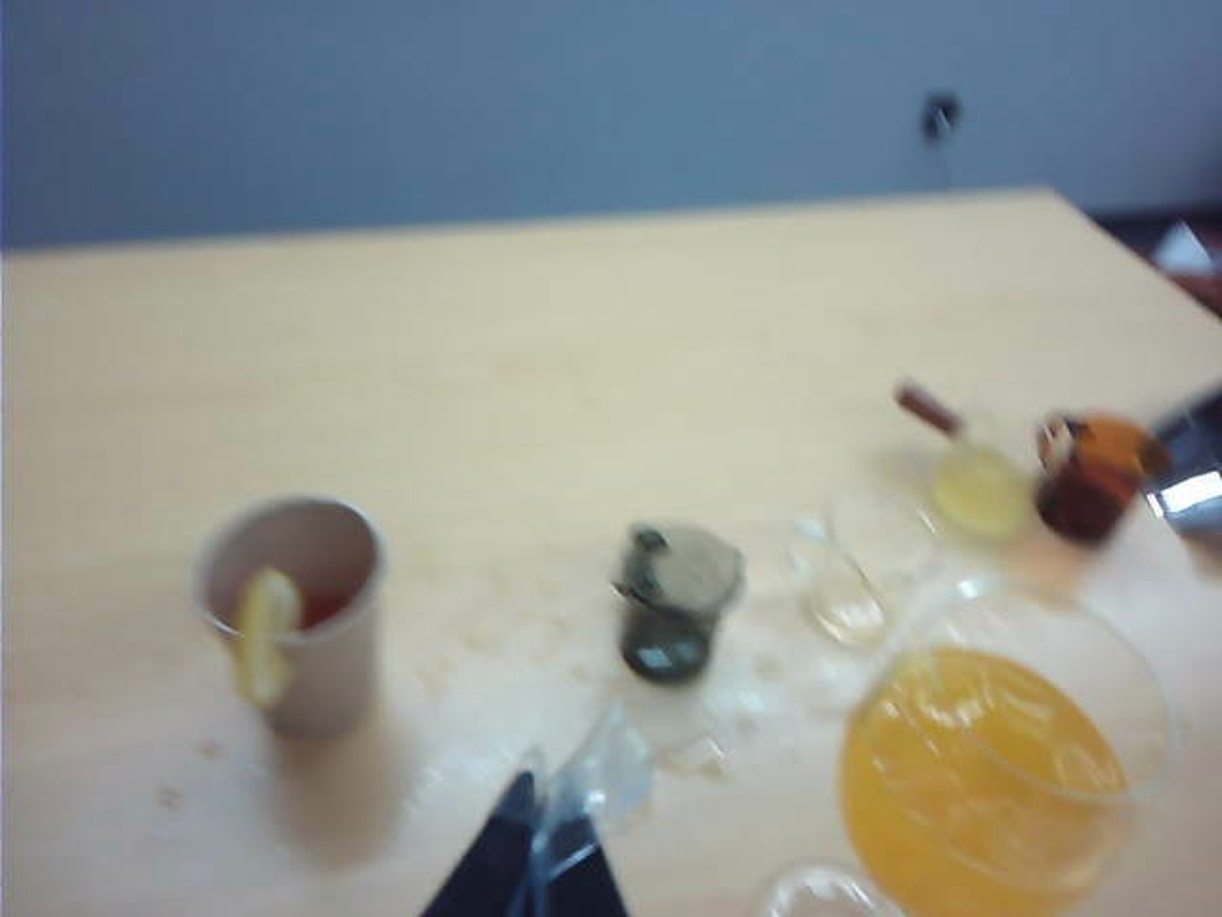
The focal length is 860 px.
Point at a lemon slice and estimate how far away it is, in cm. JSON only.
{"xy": [270, 606], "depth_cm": 32.1}
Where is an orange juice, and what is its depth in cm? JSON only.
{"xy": [982, 788], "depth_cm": 23.8}
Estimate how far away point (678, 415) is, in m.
0.598
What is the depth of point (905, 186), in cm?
223.3
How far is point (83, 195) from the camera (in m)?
1.538
